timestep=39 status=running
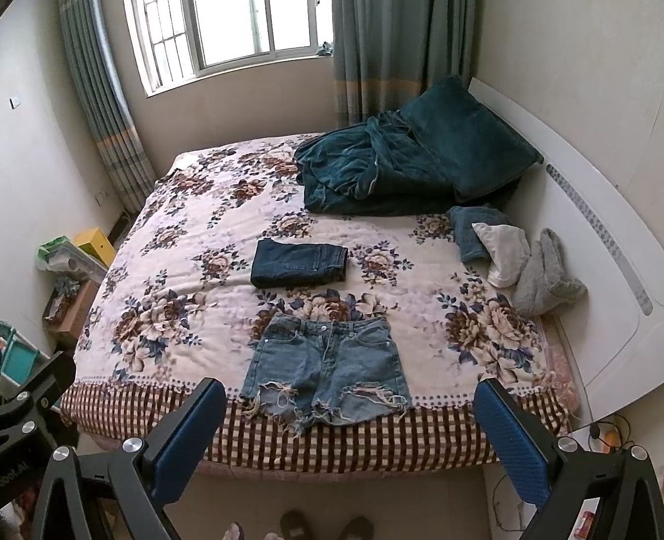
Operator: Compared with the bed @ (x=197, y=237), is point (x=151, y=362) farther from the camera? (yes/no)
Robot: No.
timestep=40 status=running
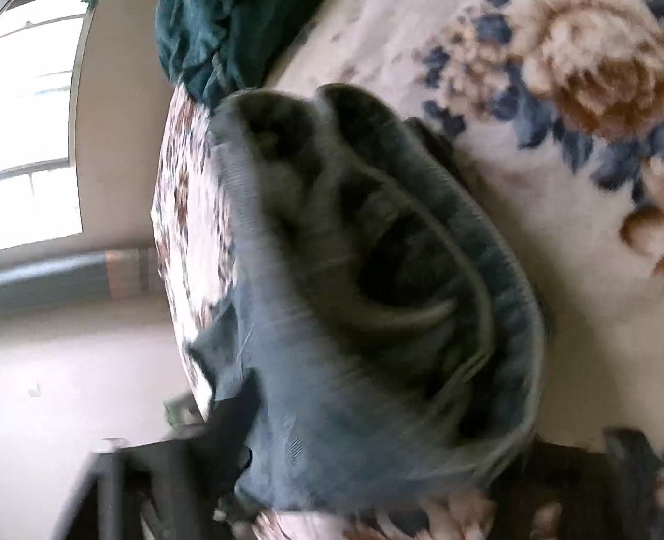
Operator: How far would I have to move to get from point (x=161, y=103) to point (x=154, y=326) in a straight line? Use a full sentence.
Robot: As the crow flies, point (x=161, y=103) to point (x=154, y=326) is 1.487 meters.
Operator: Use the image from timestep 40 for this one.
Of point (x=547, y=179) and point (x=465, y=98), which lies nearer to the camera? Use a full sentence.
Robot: Looking at point (x=547, y=179) and point (x=465, y=98), what sits nearer the lens is point (x=547, y=179).
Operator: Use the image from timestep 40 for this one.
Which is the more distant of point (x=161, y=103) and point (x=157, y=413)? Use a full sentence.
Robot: Between point (x=157, y=413) and point (x=161, y=103), the one that lies farther from the camera is point (x=157, y=413).
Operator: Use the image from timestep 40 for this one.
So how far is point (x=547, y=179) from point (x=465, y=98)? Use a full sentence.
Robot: The actual distance between point (x=547, y=179) and point (x=465, y=98) is close to 0.067 meters.
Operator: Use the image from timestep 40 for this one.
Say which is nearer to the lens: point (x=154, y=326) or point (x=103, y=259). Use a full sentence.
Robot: Of point (x=154, y=326) and point (x=103, y=259), the shallower in depth is point (x=103, y=259).
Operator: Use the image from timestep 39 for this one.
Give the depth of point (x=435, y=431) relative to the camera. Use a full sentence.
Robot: The camera's distance to point (x=435, y=431) comes out to 0.628 meters.
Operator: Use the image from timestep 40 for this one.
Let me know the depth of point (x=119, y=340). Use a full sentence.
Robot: From where the picture was taken, point (x=119, y=340) is about 1.616 meters away.
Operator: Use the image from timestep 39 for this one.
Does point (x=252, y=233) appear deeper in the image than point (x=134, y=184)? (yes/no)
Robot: No.
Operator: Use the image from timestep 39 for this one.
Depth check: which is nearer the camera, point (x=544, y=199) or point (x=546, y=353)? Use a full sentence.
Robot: Of point (x=544, y=199) and point (x=546, y=353), the camera is closer to point (x=546, y=353).
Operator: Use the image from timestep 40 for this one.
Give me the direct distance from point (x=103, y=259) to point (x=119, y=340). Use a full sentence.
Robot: Measured point to point, point (x=103, y=259) and point (x=119, y=340) are 0.577 meters apart.
